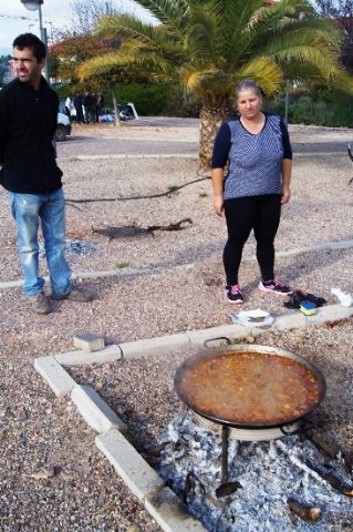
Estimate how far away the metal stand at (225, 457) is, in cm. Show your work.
Edges: (225, 425), (225, 482)
Physical size ≈ 26.5 cm
Size in the image = 482 − 425 = 57 px
Focal length ≈ 600 px
Depth = focal length × physical size / size in the image = 600 × 26.5 / 57 = 278.9 cm
